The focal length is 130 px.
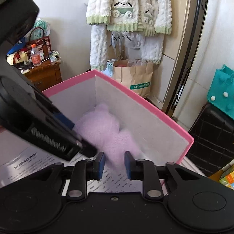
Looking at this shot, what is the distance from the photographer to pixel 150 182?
0.065 metres

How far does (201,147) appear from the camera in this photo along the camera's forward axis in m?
0.693

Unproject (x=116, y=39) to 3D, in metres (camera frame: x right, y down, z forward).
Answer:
(-0.001, -0.798, 1.230)

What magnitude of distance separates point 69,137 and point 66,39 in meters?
1.334

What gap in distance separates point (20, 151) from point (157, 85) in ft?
3.927

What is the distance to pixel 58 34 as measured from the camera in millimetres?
1012

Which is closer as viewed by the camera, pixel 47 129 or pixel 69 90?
pixel 47 129

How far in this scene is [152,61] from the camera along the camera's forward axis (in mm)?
1022

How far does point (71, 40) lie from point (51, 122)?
1345mm

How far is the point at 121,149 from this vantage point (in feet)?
0.464

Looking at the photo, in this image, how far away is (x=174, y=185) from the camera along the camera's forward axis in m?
0.063

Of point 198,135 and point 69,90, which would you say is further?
point 198,135

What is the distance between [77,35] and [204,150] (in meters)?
1.446

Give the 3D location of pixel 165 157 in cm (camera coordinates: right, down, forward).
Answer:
(7.6, 6.3, 19.6)

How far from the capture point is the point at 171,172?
0.243 feet

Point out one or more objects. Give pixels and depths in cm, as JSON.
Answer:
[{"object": "pink box", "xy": [134, 93], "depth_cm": 19.8}, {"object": "plush toy", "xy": [105, 130], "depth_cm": 15.3}]

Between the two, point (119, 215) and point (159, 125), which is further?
point (159, 125)

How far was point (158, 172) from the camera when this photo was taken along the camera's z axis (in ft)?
0.284
